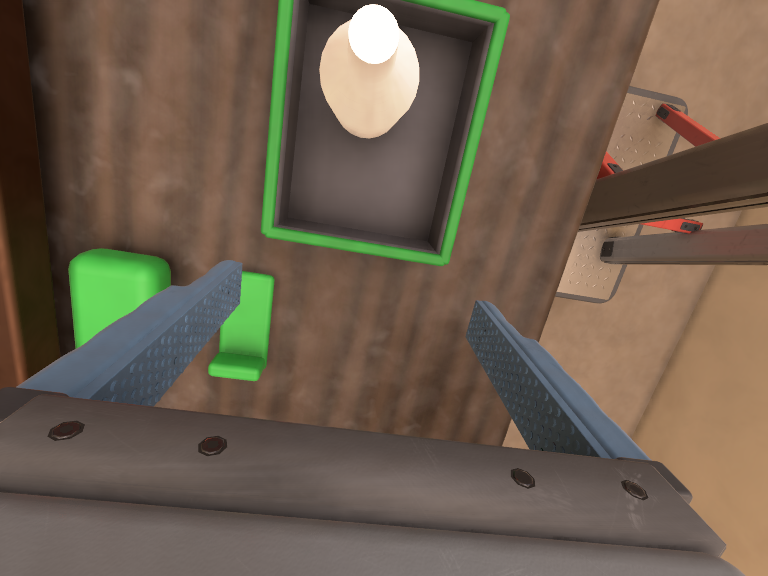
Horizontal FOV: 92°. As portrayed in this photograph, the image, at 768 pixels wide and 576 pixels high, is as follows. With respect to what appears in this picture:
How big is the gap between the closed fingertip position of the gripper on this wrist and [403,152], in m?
0.248

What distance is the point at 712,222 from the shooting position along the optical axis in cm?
130.1

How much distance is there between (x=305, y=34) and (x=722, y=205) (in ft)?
1.502

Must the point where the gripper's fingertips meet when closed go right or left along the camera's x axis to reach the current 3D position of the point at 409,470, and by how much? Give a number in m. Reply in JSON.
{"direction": "right", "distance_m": 0.018}

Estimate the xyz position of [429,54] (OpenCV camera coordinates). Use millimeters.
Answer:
(45, -234, 371)

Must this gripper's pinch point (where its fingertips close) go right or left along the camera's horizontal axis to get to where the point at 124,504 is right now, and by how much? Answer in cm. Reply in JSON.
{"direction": "left", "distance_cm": 2.4}

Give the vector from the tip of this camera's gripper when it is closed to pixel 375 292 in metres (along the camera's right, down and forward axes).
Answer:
(0.003, -0.002, 0.256)

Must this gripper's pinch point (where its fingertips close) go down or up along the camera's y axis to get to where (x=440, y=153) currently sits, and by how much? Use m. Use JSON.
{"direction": "up", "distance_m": 0.154}

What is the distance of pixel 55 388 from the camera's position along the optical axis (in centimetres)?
8.6

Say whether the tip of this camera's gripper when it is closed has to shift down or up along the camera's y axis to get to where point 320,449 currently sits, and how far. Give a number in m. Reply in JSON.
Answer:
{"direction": "down", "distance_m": 0.023}

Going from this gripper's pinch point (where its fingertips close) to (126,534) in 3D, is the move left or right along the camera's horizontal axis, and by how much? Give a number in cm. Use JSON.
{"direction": "left", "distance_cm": 2.0}

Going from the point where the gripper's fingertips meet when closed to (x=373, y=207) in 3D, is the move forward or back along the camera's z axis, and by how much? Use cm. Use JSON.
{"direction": "forward", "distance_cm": 21.0}

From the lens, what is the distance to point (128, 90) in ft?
1.235

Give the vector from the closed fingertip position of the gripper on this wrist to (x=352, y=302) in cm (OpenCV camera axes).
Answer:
(-2.6, 1.1, 25.9)

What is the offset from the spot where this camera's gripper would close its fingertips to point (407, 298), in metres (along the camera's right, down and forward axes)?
(0.043, 0.006, 0.261)

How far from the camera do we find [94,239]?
423mm

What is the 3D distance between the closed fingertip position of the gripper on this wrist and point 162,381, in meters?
0.106

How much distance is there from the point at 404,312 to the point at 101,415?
1.361 feet

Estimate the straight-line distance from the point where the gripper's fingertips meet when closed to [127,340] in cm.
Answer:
11.7

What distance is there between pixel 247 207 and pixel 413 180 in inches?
7.48
